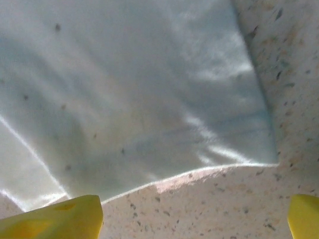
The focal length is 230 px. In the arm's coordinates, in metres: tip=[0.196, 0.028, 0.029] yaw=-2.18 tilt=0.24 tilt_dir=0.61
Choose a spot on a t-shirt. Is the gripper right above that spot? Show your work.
T-shirt: pixel (137, 82)
Spot straight below the gripper: (204, 176)
Offset right in the picture ≈ -0.029 m
Offset up in the picture ≈ 0.045 m
Picture right, in the arm's axes = (cos(yaw), sin(yaw)) = (cos(-2.18), sin(-2.18)) = (-0.572, -0.820)
Picture up, in the arm's axes = (-sin(yaw), cos(yaw)) = (0.820, -0.572)
Move = offset right × picture right + offset up × picture up = -0.029 × (-0.572, -0.820) + 0.045 × (0.820, -0.572) = (0.053, -0.002) m
Target = tip + move = (0.196, 0.028) + (0.053, -0.002) = (0.249, 0.026) m
Length of the move = √(0.053² + (-0.002)²) = 0.053 m
Lined up (within 0.02 m)? 0.053 ≥ 0.02, so no
